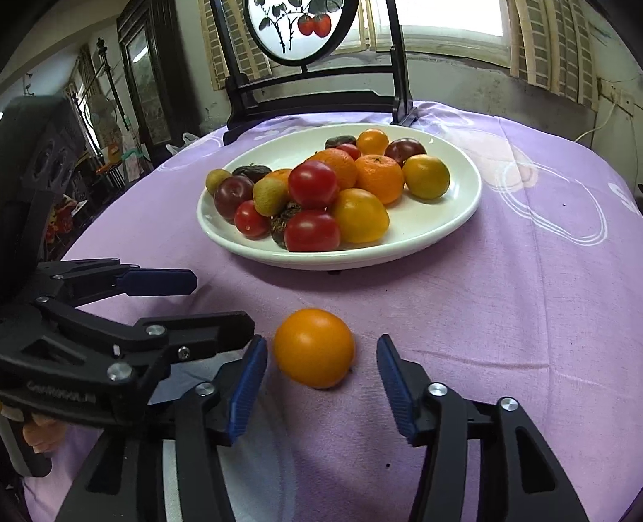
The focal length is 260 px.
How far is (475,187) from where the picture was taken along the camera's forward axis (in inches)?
6.48

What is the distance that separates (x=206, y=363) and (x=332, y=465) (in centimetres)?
9.4

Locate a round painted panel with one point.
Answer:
(304, 27)

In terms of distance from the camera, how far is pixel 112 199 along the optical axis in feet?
8.186

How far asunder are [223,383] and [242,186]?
6.38 inches

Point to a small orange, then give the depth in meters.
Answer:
(314, 347), 0.101 meters

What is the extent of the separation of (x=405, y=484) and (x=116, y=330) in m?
0.131

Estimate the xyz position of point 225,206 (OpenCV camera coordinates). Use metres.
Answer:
(-0.079, -0.046, 0.198)

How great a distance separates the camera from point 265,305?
0.160m

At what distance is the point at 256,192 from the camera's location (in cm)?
16.9

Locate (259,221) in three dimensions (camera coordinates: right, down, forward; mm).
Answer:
(-45, -29, 183)

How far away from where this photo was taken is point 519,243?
15.4 centimetres

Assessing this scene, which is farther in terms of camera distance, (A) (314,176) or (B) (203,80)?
(B) (203,80)

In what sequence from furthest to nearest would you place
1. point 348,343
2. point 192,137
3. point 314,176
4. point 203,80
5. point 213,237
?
point 203,80 → point 192,137 → point 213,237 → point 314,176 → point 348,343

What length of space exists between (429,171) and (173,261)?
0.237m

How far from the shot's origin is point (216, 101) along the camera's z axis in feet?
4.013

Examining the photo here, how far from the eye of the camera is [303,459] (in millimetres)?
92

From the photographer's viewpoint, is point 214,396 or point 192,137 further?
point 192,137

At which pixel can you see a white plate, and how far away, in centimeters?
(453, 225), 13.3 centimeters

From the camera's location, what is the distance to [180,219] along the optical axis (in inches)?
10.52
